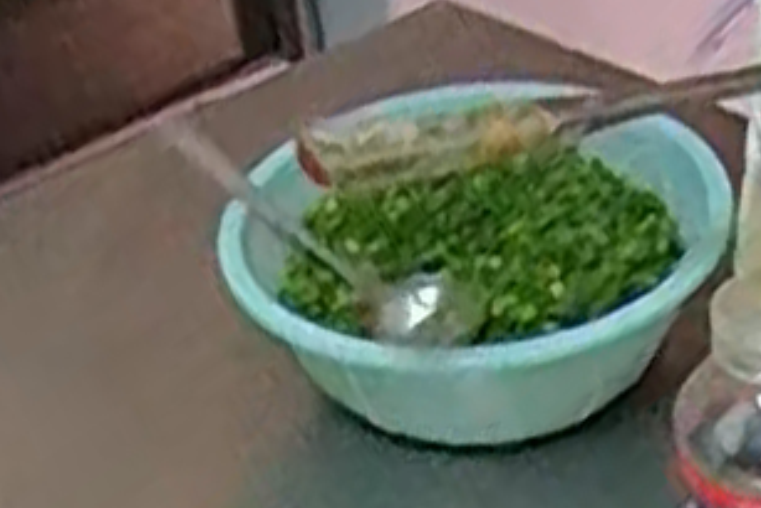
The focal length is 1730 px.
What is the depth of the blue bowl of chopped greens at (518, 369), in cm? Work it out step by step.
Edges: (214, 251), (727, 251)
True size ≈ 27.4 cm
Size in the image = 727 - 214 = 513 px
Distance = focal length · true size / size in the image = 1730 · 27.4 / 513 = 92.4 cm
